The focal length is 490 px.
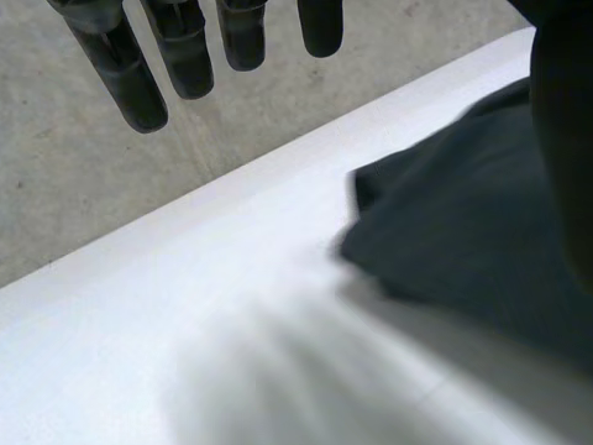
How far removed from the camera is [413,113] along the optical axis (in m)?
0.615

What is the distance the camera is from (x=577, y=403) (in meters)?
0.167

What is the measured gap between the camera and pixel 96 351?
0.348m

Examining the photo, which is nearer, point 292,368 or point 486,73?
point 292,368

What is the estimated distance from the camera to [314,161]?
0.581m

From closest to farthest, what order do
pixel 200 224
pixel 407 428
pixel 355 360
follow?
pixel 407 428, pixel 355 360, pixel 200 224

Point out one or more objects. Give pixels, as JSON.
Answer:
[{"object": "dark garment", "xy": [471, 223]}]

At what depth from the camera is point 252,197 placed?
1.783 feet

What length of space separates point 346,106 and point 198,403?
1.977 ft

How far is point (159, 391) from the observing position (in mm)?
274

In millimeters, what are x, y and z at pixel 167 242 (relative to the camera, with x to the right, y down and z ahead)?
(-133, 22, 514)

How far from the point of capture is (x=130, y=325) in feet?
1.195

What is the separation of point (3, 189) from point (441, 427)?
0.591 meters

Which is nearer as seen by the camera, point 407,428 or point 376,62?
point 407,428

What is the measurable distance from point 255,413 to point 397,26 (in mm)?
712

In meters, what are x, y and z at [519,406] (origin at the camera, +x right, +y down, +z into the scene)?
(0.084, 0.070, 0.175)

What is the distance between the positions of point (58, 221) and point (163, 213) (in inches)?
5.02

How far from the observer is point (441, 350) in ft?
0.706
